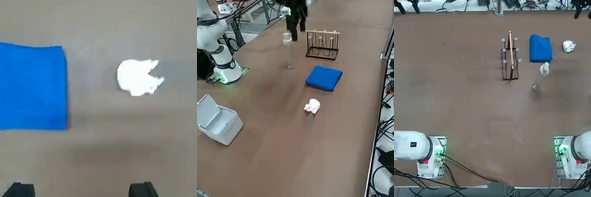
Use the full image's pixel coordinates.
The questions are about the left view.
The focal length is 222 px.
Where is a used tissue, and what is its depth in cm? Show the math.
Position in the image: (139, 78)
Opposite edges: (116, 77), (163, 77)
Size in pixels = 163 - 116 = 47 px
Physical size ~ 10.6 cm
Depth = focal length * physical size / size in pixels = 222 * 10.6 / 47 = 50.1 cm
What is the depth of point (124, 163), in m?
0.537
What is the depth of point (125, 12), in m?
0.483
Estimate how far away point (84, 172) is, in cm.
54.0
